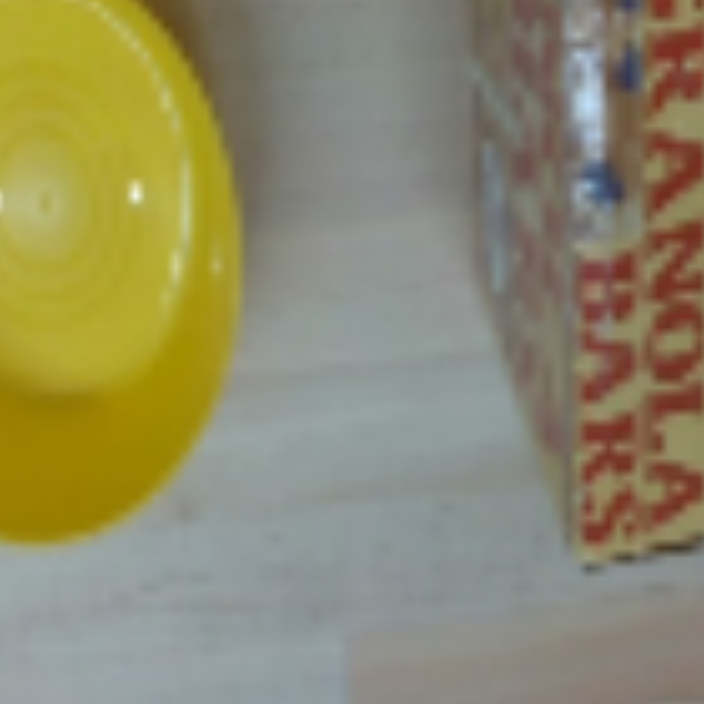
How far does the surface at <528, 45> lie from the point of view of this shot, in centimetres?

30.4 centimetres

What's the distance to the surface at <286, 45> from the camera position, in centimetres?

37.3 centimetres

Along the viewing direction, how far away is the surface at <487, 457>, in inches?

16.6 inches

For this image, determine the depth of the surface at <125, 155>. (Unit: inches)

14.7 inches

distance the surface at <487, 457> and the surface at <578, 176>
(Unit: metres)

0.159 metres

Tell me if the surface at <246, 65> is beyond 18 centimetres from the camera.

Yes

